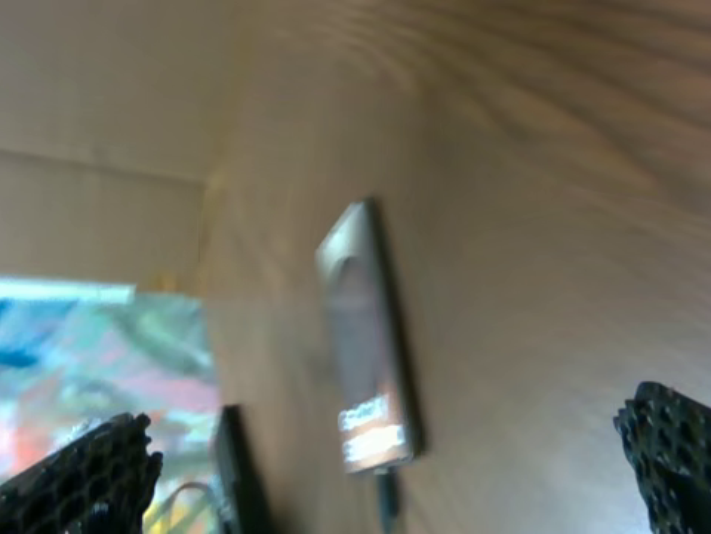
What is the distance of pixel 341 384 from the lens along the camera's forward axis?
0.314m

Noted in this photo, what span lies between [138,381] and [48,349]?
17.4cm

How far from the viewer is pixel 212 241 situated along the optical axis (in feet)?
2.523

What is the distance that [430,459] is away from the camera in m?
0.243

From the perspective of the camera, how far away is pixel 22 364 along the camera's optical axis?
2.835 ft

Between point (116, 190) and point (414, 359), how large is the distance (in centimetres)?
67.4

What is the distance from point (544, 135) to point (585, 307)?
0.239ft

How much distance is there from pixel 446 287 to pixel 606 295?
0.088m

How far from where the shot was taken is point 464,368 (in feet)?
0.743

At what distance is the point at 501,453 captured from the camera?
0.661ft

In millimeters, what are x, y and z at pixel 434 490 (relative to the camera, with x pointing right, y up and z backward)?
(40, -111, -238)

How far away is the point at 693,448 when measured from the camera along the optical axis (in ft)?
0.236

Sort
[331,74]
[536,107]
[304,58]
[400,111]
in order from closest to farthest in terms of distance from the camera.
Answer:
[536,107], [400,111], [331,74], [304,58]

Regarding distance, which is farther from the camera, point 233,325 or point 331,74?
point 233,325

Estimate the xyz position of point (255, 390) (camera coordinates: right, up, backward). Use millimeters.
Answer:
(-104, -130, -508)

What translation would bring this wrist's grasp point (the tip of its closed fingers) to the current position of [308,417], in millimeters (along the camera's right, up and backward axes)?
(-39, -84, -285)

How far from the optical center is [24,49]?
2.094ft

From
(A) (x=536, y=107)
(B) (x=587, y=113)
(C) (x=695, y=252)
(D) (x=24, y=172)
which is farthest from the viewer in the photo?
(D) (x=24, y=172)

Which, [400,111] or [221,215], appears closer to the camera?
[400,111]

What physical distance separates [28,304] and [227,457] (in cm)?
53.4

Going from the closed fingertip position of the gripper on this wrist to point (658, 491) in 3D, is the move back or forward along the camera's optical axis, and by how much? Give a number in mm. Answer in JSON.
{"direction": "back", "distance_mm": 20}

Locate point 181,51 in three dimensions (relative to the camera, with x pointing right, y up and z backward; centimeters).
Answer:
(-25.2, 31.3, -69.9)

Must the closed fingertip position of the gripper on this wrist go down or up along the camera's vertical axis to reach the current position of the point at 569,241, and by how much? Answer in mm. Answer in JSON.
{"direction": "up", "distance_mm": 44}

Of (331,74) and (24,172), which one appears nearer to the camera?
(331,74)

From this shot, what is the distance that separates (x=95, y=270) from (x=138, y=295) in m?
0.085

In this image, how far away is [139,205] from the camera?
0.793 metres

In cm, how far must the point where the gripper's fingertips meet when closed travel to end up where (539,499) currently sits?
12.3
